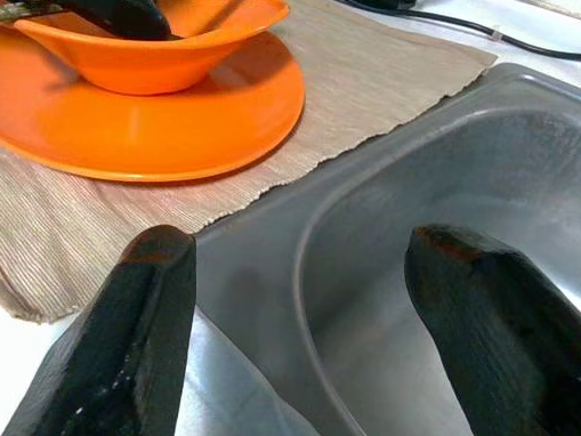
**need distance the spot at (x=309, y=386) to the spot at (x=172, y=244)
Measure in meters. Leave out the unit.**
0.104

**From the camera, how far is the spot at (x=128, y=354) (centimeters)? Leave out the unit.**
6.0

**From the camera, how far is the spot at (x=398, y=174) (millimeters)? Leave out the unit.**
312

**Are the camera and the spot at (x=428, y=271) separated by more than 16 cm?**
No

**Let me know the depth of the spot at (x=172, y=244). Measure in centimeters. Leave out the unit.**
8.9

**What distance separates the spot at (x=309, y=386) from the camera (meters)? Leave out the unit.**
0.170

